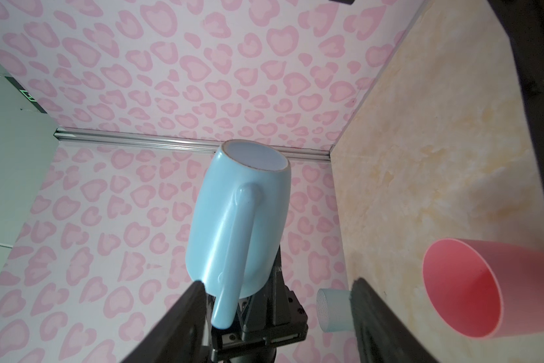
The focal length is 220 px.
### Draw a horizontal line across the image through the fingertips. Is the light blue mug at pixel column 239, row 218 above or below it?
Above.

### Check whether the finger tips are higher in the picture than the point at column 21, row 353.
Yep.

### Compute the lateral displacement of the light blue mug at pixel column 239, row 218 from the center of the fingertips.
Left 1.0 inches.

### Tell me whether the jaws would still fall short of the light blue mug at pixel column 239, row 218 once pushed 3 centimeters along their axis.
Yep.

